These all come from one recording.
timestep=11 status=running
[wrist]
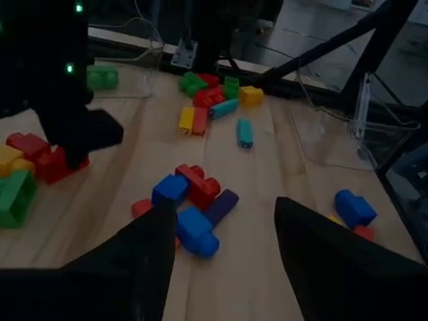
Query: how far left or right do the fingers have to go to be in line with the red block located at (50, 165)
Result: 20.9 centimeters left
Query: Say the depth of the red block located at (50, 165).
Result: 37.1 centimeters
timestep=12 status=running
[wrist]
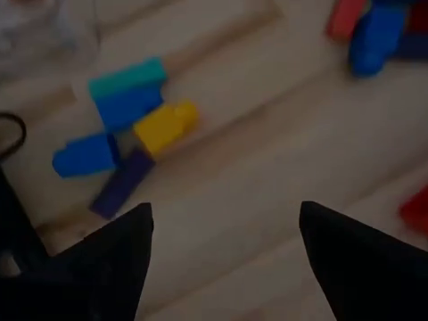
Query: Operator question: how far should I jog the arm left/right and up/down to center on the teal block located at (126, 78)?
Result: 8.3 centimeters left and 3.8 centimeters up
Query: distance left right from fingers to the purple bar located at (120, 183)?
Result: 9.3 centimeters left
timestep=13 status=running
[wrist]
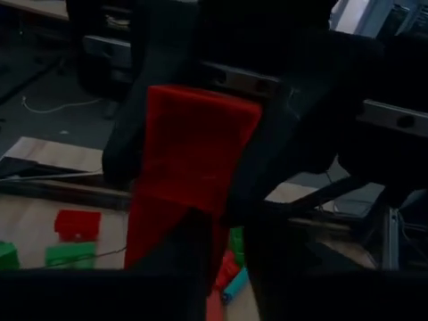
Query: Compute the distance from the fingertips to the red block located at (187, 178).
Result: 3.2 centimeters
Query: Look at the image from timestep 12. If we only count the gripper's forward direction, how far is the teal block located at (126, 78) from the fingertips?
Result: 18.2 centimeters
